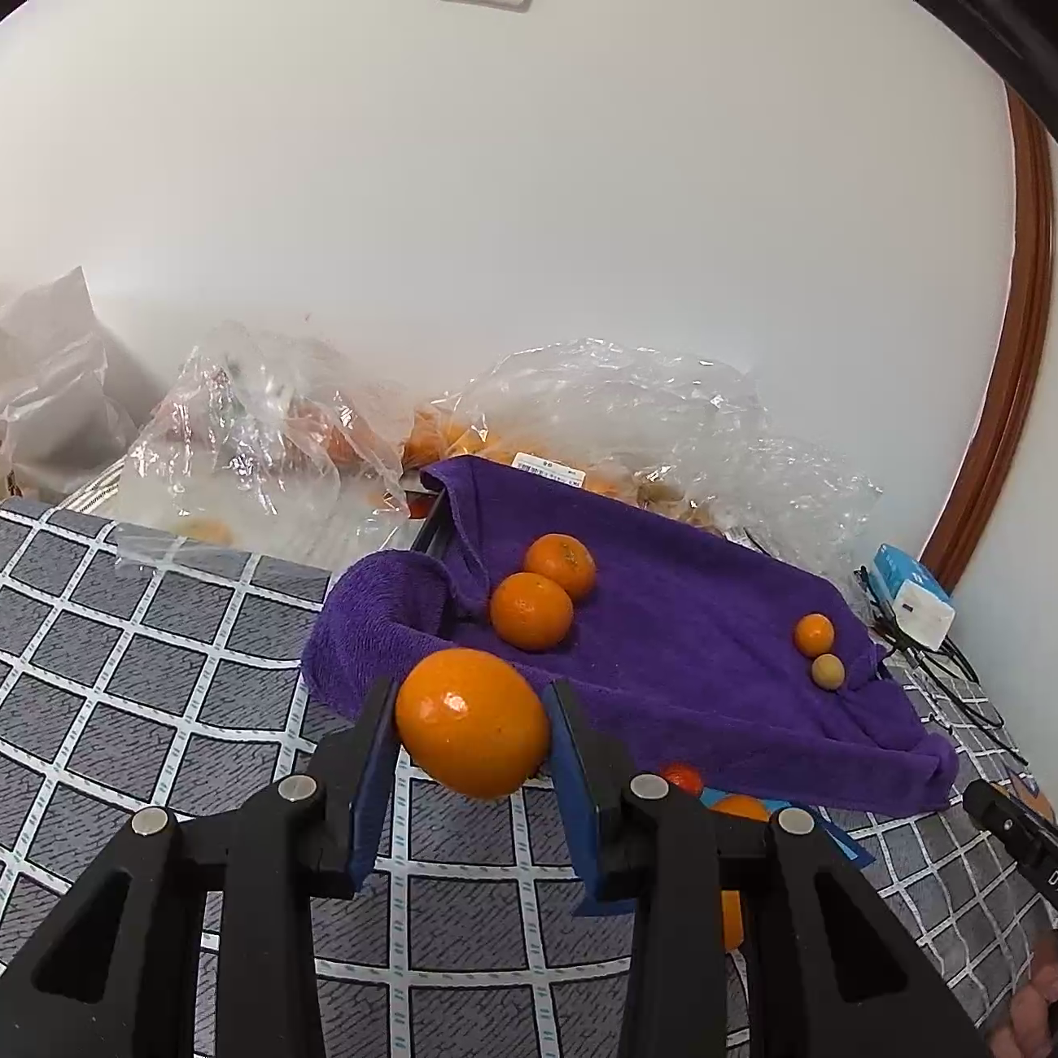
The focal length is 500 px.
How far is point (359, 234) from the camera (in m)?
0.377
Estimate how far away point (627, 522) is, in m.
0.345
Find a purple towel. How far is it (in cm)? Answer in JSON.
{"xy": [680, 659], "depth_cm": 25.8}
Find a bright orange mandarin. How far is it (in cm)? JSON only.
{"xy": [558, 556], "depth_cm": 26.5}
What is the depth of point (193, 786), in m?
0.136
